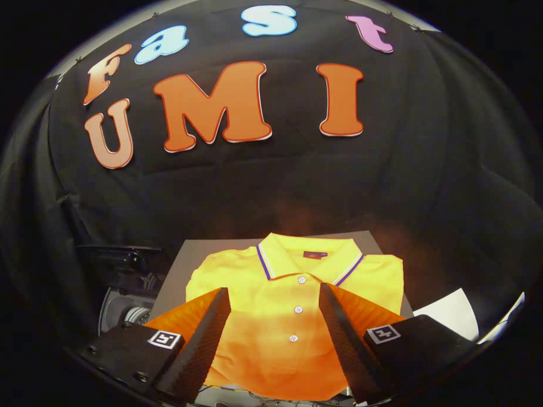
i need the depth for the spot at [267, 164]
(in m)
0.545m

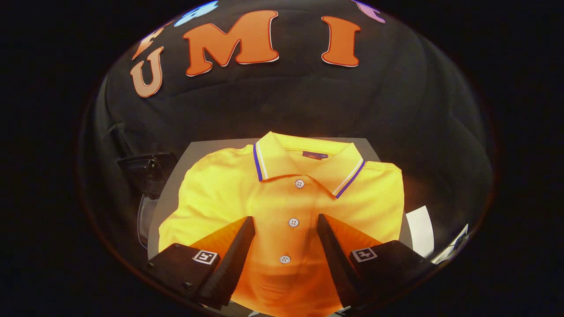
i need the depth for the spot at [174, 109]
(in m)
0.453m

